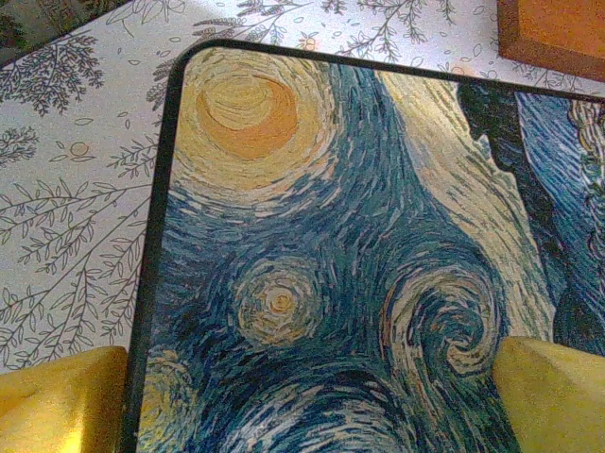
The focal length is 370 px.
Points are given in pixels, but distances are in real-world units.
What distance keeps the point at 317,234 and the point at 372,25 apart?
18.1cm

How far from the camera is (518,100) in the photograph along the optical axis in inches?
4.56

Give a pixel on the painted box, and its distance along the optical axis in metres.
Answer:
[331,236], 0.092 metres

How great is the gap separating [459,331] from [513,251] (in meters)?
0.029

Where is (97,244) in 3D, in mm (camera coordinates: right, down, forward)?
(-92, 8, 161)

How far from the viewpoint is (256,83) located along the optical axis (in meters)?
0.099

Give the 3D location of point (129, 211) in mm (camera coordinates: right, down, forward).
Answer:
(-80, -7, 167)

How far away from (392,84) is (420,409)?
0.088 metres

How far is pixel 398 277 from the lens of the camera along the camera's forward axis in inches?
3.65

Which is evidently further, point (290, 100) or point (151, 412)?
point (290, 100)

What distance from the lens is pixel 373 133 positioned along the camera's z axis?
10.2 centimetres

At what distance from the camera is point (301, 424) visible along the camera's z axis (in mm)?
79

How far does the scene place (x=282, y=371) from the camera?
0.266 ft

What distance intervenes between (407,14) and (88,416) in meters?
0.253

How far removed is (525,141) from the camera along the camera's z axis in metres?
0.112

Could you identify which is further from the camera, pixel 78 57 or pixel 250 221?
pixel 78 57

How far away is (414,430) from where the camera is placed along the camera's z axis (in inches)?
3.32

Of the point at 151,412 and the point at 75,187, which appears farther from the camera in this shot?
the point at 75,187
